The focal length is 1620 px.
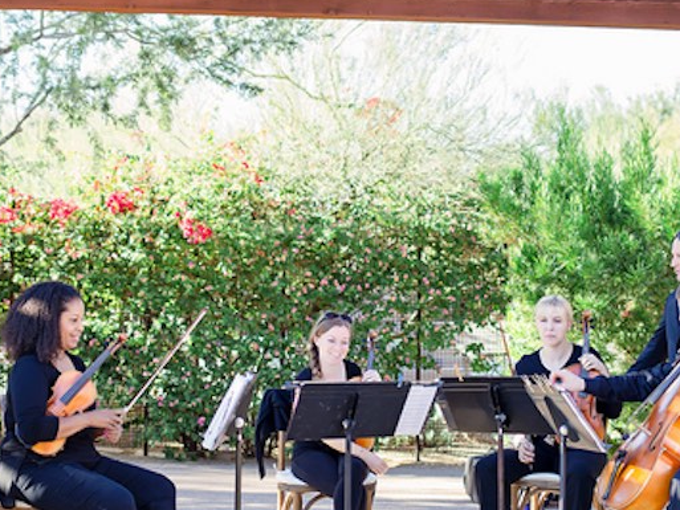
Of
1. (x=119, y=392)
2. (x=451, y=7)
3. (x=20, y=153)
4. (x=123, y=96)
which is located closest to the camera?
(x=451, y=7)

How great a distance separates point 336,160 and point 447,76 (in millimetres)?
4748

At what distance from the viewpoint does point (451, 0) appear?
8.17m

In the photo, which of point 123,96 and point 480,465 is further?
point 123,96

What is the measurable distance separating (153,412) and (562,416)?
6.61 meters

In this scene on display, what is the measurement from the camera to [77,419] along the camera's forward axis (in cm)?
577

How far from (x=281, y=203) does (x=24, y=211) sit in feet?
6.23

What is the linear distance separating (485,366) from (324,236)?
1513 mm

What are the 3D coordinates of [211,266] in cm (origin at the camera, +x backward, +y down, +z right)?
(-1199, 9, -95)

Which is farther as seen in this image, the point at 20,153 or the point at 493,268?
the point at 20,153

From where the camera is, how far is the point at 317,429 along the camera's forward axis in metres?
5.88

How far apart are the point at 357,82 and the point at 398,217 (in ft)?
31.4

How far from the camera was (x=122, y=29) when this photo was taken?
473 inches

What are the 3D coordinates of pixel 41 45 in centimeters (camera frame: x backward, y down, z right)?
(-1240, -160, -227)

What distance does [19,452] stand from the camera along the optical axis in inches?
231

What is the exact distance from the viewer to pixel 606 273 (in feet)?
33.1

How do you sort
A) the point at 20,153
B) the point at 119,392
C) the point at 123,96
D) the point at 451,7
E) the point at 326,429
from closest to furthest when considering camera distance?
the point at 326,429, the point at 451,7, the point at 119,392, the point at 123,96, the point at 20,153

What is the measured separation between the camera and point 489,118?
22651 millimetres

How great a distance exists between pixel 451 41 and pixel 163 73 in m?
10.5

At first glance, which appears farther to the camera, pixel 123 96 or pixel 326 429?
pixel 123 96

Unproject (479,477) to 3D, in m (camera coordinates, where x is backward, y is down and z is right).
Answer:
(-6.83, 0.94, 0.59)

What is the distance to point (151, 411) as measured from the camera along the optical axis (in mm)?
11882

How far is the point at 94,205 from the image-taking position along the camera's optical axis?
12.1 m
